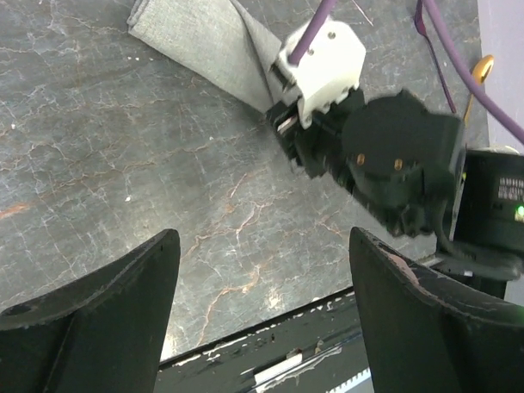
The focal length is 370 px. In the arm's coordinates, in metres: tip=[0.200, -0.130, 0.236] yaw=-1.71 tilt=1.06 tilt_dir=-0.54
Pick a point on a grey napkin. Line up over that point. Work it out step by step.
Grey napkin: at (189, 21)
Going straight down, the gripper lands at: (122, 219)
Gap right in the image ≈ 0.053 m
Gap up in the image ≈ 0.187 m
Image right, in the arm's axes = (cos(yaw), sin(yaw)) = (cos(-1.71), sin(-1.71)) = (-0.139, -0.990)
Image up, in the arm's axes = (-sin(yaw), cos(yaw)) = (0.990, -0.139)
Move = gap right · image right + gap up · image up = 0.053 · (-0.139, -0.990) + 0.187 · (0.990, -0.139) = (0.178, -0.078) m
Goal = tip + move = (0.200, -0.130) + (0.178, -0.078) = (0.378, -0.208) m
Distance to move = √(0.178² + (-0.078)²) = 0.194 m
Already lined up (within 0.02 m)? 0.194 ≥ 0.02, so no
